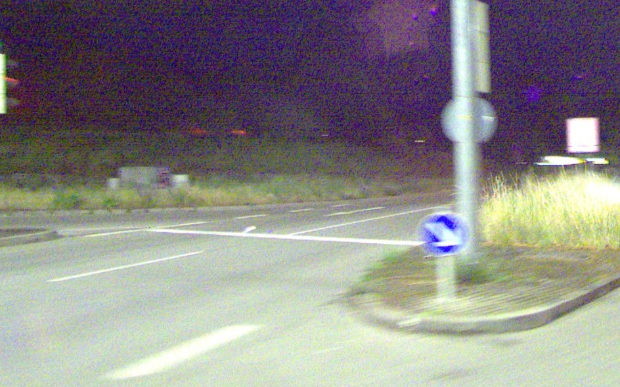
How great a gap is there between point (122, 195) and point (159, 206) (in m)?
1.40

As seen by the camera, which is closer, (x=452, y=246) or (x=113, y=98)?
(x=452, y=246)

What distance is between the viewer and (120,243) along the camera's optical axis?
1185 centimetres

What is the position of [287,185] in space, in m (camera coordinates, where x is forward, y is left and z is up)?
(24.94, 0.79, 0.31)

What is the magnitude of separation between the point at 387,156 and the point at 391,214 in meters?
26.6

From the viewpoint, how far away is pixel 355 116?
48.6 meters

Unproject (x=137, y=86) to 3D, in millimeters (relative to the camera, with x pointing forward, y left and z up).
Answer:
(34398, 8579, 5290)

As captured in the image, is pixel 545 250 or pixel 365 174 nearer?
pixel 545 250

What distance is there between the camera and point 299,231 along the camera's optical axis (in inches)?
543

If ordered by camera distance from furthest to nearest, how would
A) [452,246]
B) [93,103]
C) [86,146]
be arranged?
[93,103] → [86,146] → [452,246]

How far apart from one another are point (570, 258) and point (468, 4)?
3919mm

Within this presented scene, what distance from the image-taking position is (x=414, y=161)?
47.3 m

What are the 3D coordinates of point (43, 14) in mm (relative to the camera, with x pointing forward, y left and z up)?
(83624, 31777, 21088)

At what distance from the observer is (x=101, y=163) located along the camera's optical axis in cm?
2920

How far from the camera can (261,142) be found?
3509 centimetres

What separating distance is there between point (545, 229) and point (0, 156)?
22.7 m

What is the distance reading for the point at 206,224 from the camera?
14944 mm

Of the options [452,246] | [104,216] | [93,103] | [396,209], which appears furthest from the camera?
[93,103]

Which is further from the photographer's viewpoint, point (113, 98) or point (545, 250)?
point (113, 98)

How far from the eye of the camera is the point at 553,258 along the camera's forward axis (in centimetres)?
851

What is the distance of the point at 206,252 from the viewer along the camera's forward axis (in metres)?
10.7

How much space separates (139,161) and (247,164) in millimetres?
5187

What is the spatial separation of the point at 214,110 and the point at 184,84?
2.15 m
